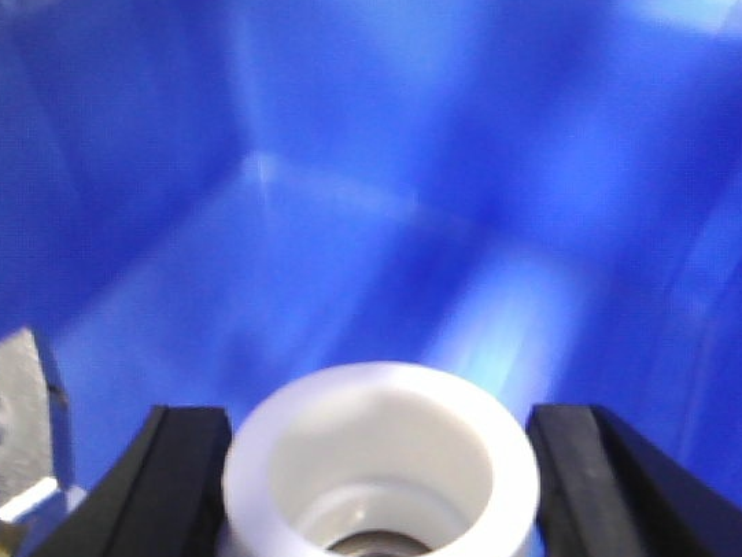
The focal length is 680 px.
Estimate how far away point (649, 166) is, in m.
0.34
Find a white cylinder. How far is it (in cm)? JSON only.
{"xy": [366, 460], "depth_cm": 11.1}
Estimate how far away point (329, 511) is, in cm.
10.8
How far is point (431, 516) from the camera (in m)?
0.11
